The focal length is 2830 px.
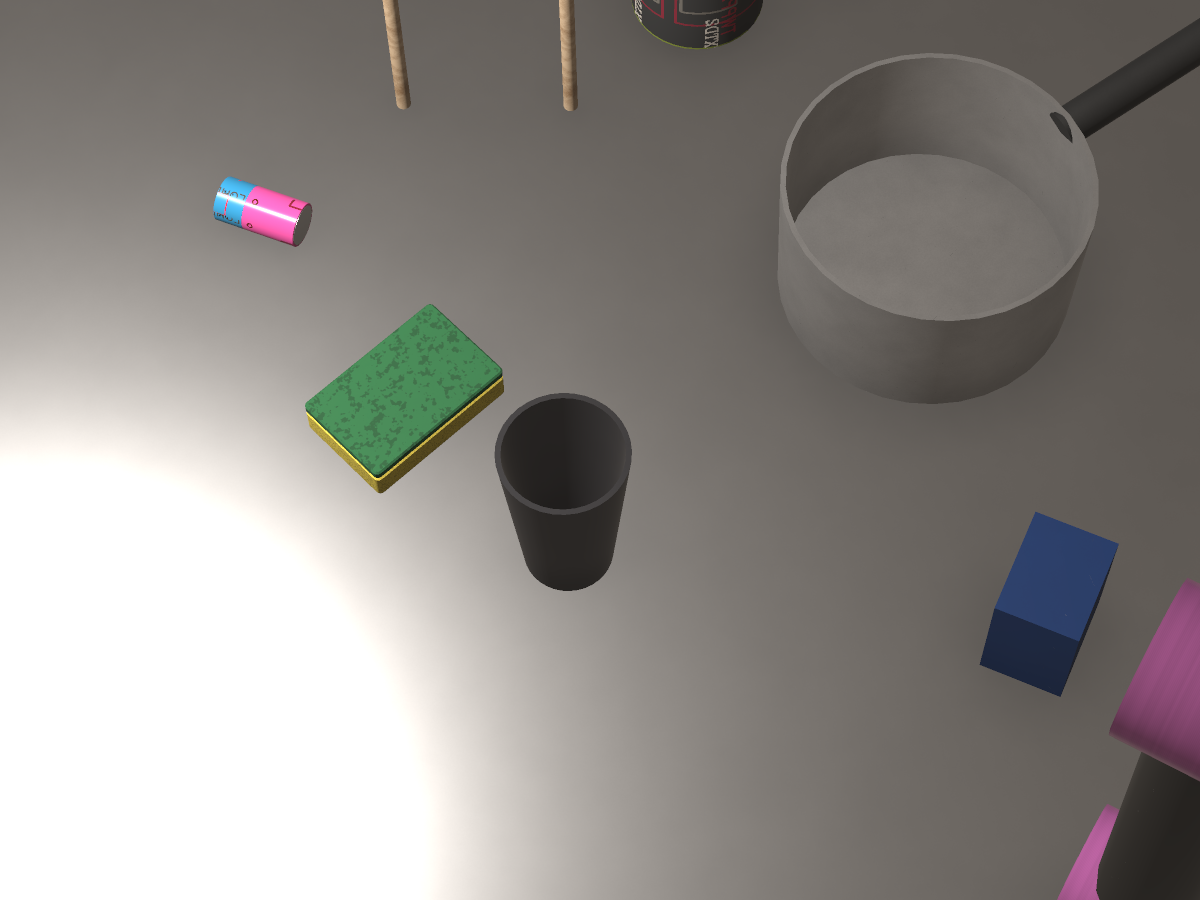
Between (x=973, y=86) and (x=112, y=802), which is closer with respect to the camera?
(x=112, y=802)

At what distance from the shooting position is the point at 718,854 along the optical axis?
1.439 meters

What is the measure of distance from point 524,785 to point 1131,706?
1.795 ft

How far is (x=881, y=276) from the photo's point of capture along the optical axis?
1.592 meters

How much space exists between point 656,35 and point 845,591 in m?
0.370

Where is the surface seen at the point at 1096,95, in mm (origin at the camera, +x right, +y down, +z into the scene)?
(269, -192, 1533)

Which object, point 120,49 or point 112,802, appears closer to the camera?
point 112,802

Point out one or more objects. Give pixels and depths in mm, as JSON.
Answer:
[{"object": "pot", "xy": [945, 217], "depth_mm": 1609}, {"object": "block", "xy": [1047, 603], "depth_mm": 1423}]

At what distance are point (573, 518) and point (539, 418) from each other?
6.4cm

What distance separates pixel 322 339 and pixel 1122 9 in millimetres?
515

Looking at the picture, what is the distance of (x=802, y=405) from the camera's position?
155.9 cm

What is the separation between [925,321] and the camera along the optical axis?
1.475 m

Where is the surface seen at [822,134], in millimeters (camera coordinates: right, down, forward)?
(123, -175, 1570)

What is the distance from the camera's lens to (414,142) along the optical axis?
1.643 m

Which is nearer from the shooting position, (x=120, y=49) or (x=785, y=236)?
(x=785, y=236)

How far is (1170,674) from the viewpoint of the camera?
3.140 ft

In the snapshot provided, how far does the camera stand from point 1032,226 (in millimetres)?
1606

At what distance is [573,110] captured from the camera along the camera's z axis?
165.2 cm
